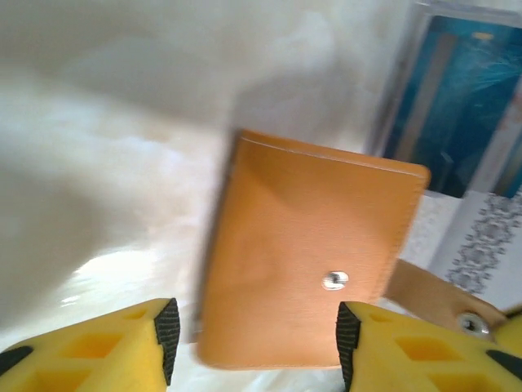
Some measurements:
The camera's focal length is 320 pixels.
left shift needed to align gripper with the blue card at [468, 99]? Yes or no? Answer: no
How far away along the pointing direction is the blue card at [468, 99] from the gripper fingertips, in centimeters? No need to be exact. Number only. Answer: 11
